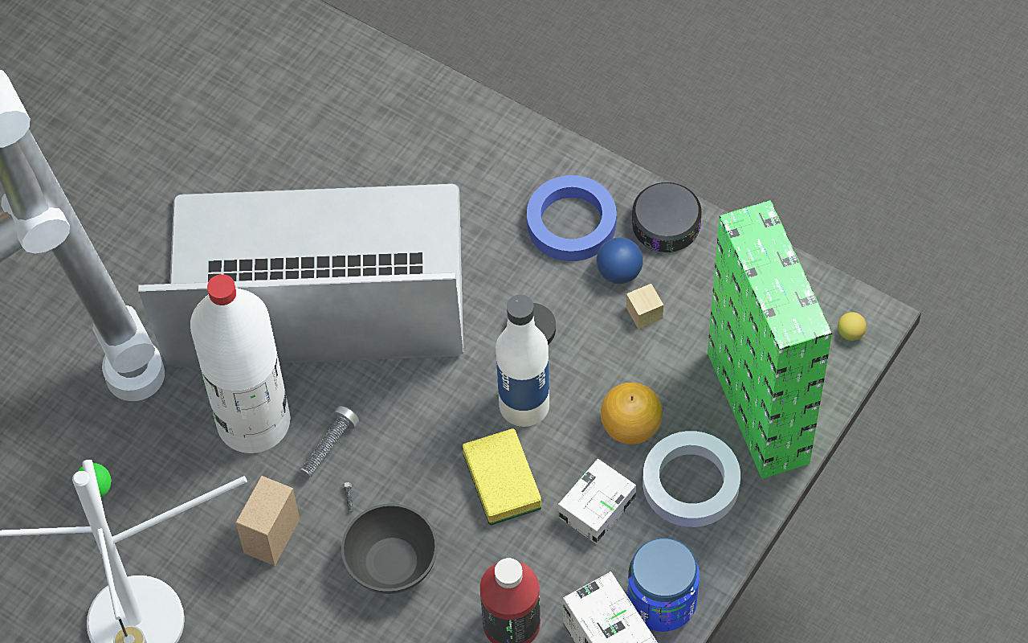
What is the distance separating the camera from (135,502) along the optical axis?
2961mm

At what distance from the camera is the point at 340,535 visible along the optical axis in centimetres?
293.3

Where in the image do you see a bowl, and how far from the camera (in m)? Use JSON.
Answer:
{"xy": [389, 548], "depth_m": 2.919}

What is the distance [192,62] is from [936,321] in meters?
1.217

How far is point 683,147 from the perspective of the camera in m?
3.962

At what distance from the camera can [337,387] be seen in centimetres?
303.1

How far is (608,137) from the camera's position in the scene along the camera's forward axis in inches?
156.46

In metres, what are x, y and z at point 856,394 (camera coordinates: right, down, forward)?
(0.407, 0.086, 3.010)

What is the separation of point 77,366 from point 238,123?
393mm

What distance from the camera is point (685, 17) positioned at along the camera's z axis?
4088 millimetres

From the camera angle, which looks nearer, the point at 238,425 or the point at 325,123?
the point at 238,425

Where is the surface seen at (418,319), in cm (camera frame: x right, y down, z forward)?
(-11.1, -0.2, 294.1)

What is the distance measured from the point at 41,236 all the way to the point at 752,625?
1327mm

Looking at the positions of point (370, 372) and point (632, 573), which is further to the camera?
point (370, 372)

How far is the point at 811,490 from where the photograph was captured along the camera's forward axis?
12.003 feet

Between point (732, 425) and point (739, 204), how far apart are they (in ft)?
3.170

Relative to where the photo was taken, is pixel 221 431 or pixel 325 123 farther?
pixel 325 123

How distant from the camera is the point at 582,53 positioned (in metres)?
4.057
